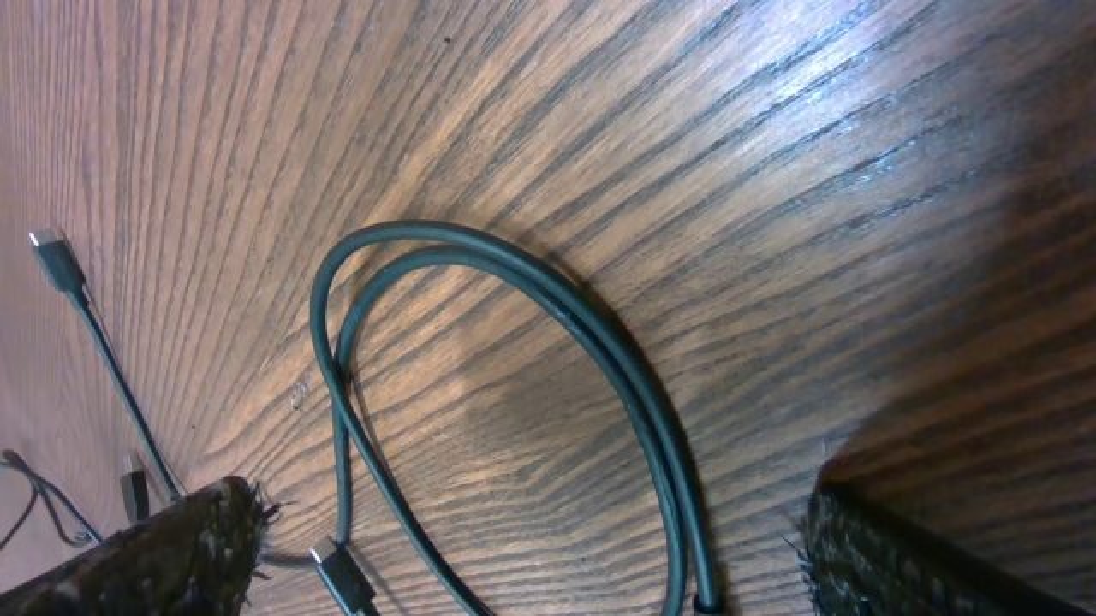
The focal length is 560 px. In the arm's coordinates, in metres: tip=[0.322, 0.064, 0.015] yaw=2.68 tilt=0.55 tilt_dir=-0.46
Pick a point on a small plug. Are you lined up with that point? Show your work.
Small plug: at (351, 591)
Going straight down, the gripper lands at: (612, 425)
Gap right in the picture ≈ -0.102 m
Gap up in the picture ≈ -0.118 m
Picture right, in the arm's axes = (cos(yaw), sin(yaw)) = (cos(2.68), sin(2.68)) = (-0.895, 0.445)
Picture up, in the arm's axes = (-sin(yaw), cos(yaw)) = (-0.445, -0.895)
Move = gap right × picture right + gap up × picture up = -0.102 × (-0.895, 0.445) + (-0.118) × (-0.445, -0.895) = (0.144, 0.060) m
Goal = tip + move = (0.322, 0.064) + (0.144, 0.060) = (0.466, 0.124) m
Length of the move = √(0.144² + 0.060²) = 0.156 m
Lined up (within 0.02 m)? 0.156 ≥ 0.02, so no
